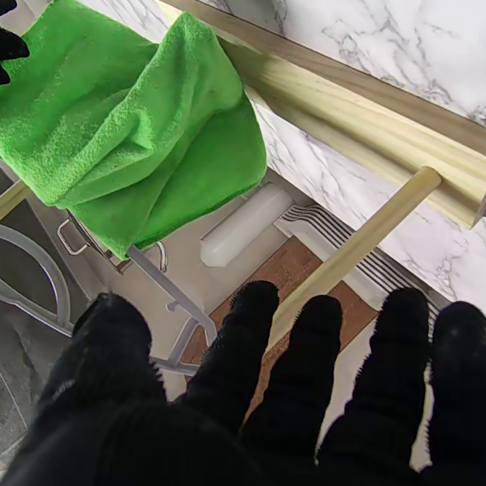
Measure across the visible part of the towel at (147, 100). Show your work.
Actual size ~ 17.1 cm
Opposite edges: (45, 204), (215, 32)
Size in the image = sqrt((215 - 45)**2 + (204 - 32)**2) = 242 px
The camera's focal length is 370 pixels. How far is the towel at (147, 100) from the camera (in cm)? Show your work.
Depth = focal length * actual size / size in the image = 370 * 17.1 / 242 = 26.1 cm
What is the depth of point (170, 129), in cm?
25.1
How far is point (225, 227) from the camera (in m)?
0.567
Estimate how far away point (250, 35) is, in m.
0.279
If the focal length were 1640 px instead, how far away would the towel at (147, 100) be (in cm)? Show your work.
Depth = focal length * actual size / size in the image = 1640 * 17.1 / 242 = 115.9 cm
